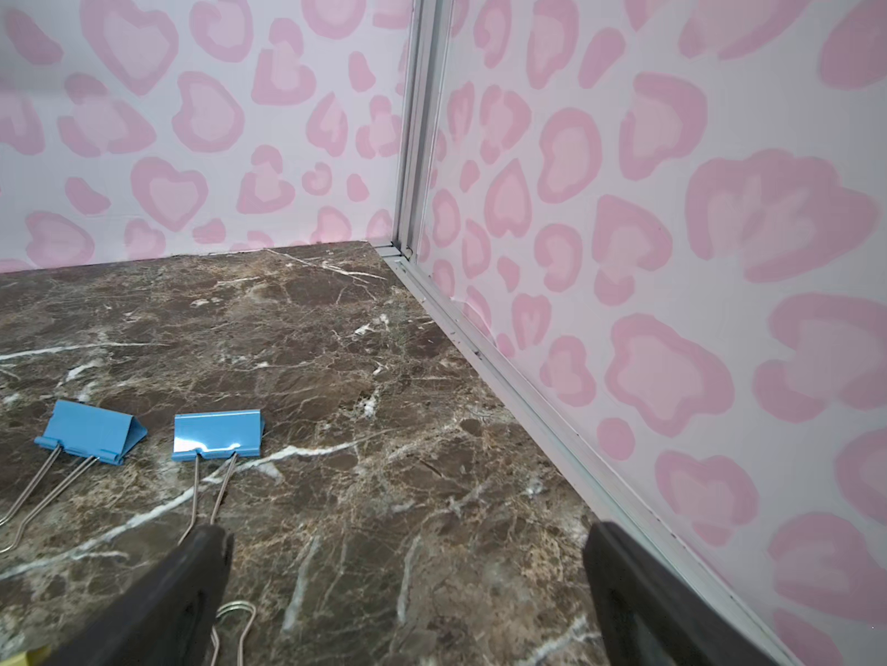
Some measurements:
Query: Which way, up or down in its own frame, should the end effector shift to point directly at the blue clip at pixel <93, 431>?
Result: down
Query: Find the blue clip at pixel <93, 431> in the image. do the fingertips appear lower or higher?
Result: lower
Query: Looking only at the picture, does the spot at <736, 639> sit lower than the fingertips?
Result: yes
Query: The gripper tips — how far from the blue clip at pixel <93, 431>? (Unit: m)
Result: 0.230m
